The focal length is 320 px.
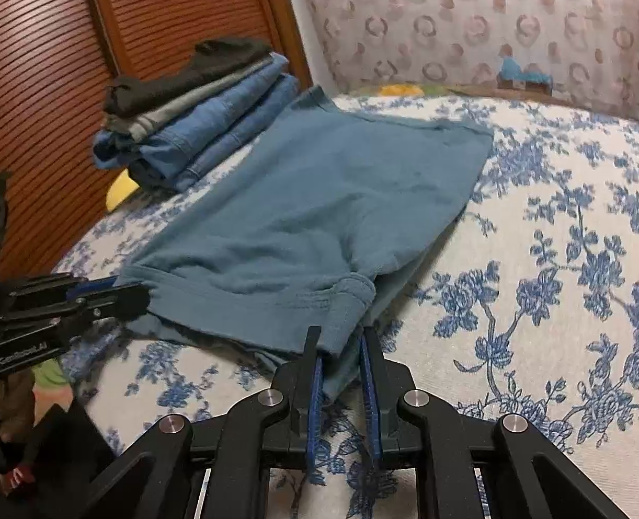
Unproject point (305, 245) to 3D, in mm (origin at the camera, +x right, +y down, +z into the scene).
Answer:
(-9, -9, 198)

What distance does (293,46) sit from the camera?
1478 mm

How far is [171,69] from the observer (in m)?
0.796

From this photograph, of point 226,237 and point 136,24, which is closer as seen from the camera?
point 226,237

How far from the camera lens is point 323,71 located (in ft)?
6.896

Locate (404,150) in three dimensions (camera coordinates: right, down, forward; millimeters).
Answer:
(71, -93, 256)

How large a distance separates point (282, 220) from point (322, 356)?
13.1 cm

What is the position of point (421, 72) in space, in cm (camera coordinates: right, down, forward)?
(64.6, -122.1, 176.6)

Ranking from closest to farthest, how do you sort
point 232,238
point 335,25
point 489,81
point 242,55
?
point 232,238 → point 242,55 → point 489,81 → point 335,25

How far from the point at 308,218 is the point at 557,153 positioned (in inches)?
8.80

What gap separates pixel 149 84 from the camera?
301 mm

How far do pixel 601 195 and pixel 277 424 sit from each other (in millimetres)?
250

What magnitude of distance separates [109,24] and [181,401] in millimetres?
985

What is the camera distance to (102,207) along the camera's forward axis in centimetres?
76.5

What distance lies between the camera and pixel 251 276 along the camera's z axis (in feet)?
0.629

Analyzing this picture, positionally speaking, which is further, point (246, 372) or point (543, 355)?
point (246, 372)

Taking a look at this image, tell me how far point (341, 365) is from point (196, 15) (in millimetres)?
1173

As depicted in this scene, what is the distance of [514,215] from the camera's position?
0.582ft

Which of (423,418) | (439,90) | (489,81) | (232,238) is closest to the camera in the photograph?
(423,418)

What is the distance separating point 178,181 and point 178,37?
0.813 m

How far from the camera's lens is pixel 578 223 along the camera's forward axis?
0.509 feet

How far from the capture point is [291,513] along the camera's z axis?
0.317ft

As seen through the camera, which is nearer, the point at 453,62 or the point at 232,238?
the point at 232,238
